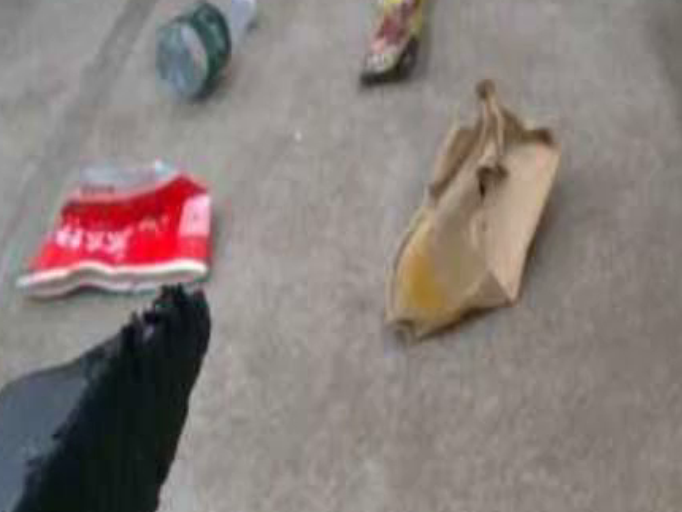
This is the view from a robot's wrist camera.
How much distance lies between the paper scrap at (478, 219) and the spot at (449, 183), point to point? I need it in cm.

Around 3.3 cm

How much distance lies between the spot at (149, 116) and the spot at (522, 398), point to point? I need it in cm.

Around 54.3 cm

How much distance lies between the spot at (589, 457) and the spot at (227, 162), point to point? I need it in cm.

Around 45.6 cm

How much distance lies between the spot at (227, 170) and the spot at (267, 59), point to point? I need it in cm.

Around 17.7 cm

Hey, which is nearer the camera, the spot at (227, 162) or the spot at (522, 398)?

The spot at (522, 398)

